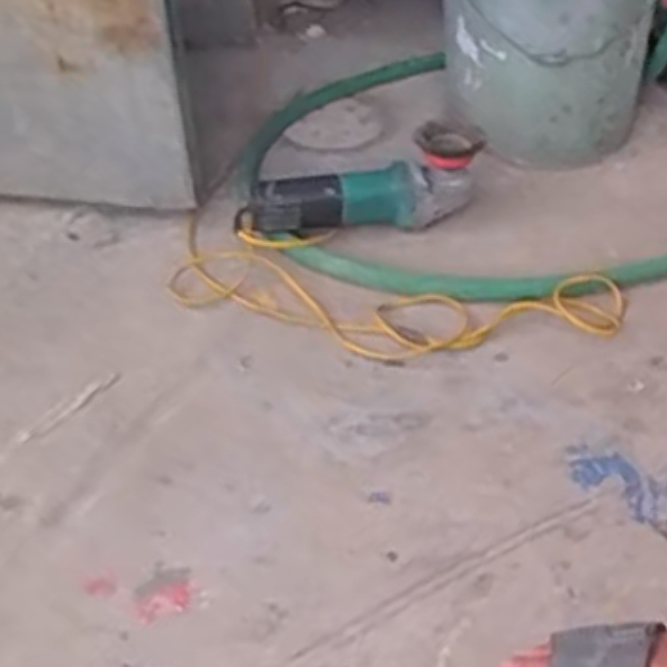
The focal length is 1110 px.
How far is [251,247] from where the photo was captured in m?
1.276

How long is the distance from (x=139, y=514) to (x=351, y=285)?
0.351 m

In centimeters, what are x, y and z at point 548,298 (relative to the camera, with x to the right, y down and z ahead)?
(23.6, -3.8, 120.0)

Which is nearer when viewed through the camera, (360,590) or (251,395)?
(360,590)

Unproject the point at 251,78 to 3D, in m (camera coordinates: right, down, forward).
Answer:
(-0.120, -0.380, 1.668)

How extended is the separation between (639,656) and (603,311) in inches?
18.27

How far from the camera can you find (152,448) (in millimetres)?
1086

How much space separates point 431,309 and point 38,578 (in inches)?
18.07

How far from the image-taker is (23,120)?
1.336m

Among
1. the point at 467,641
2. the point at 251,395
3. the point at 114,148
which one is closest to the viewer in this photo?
the point at 467,641

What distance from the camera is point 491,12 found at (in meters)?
1.309

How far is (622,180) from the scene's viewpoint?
1.429 meters

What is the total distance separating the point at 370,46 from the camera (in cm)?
171.6

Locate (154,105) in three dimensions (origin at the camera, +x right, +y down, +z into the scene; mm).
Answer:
(-195, -256, 1269)

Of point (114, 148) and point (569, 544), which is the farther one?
point (114, 148)

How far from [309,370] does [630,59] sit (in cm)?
58.5

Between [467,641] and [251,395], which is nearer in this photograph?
[467,641]

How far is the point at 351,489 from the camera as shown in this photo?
3.374ft

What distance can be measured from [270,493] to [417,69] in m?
0.836

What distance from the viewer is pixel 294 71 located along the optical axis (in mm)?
1684

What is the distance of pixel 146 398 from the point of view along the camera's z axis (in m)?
1.137

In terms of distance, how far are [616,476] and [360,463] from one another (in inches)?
9.30

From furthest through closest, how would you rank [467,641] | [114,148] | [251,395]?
[114,148] > [251,395] > [467,641]
